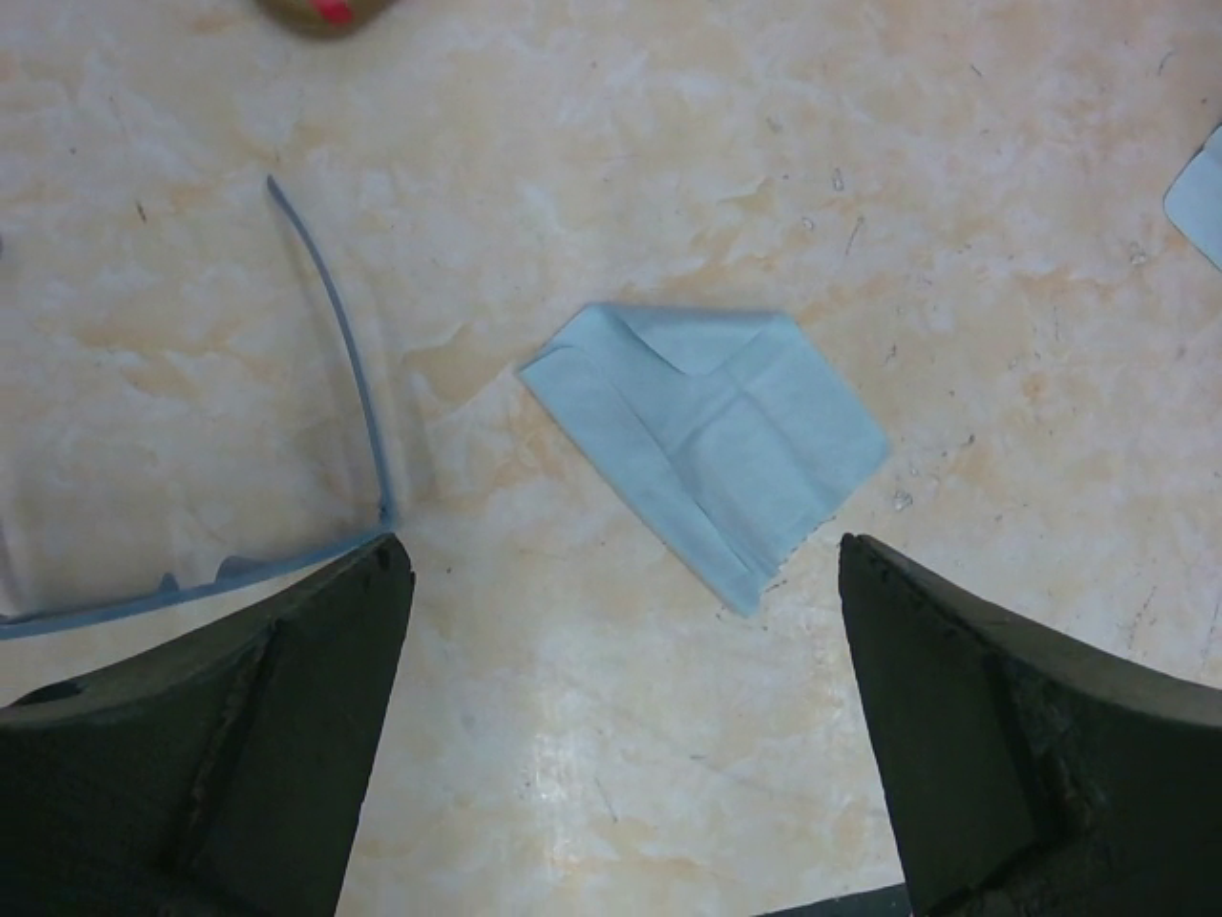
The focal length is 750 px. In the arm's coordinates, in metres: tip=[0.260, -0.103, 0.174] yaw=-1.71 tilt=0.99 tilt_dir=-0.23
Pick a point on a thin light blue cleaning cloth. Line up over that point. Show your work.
Thin light blue cleaning cloth: pixel (711, 415)
Going straight down, the gripper lands at: (578, 551)
Error right in the image ≈ 0.056 m
Error up in the image ≈ 0.057 m
Image right, in the arm's axes = (cos(yaw), sin(yaw)) = (cos(-1.71), sin(-1.71)) = (-0.139, -0.990)
Image up, in the arm's axes = (-sin(yaw), cos(yaw)) = (0.990, -0.139)
Move = error right × image right + error up × image up = 0.056 × (-0.139, -0.990) + 0.057 × (0.990, -0.139) = (0.049, -0.063) m
Goal = tip + move = (0.260, -0.103) + (0.049, -0.063) = (0.309, -0.166) m
Distance to move = √(0.049² + (-0.063)²) = 0.080 m
Already lined up (within 0.02 m)? 0.080 ≥ 0.02, so no
